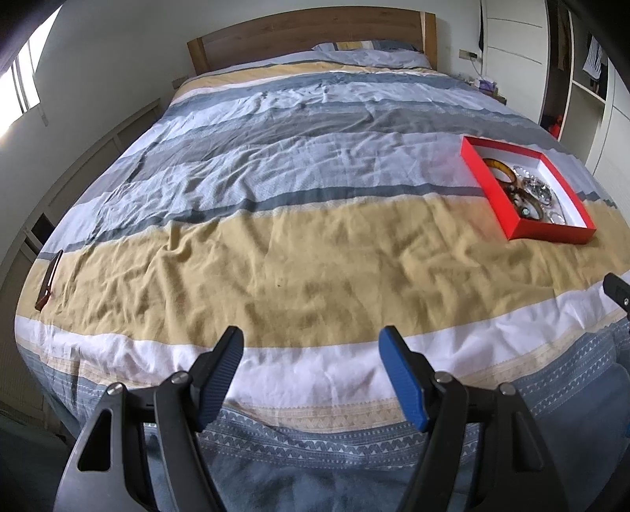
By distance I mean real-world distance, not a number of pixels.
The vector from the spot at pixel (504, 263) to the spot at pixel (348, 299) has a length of 18 cm.
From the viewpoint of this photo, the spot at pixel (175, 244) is 28 cm away.
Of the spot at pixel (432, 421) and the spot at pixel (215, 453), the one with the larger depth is the spot at pixel (215, 453).
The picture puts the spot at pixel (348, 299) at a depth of 20 cm.
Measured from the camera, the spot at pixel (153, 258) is 26 cm away.
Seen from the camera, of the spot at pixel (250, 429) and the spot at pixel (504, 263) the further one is the spot at pixel (504, 263).
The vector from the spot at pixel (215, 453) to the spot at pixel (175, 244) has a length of 25 cm.
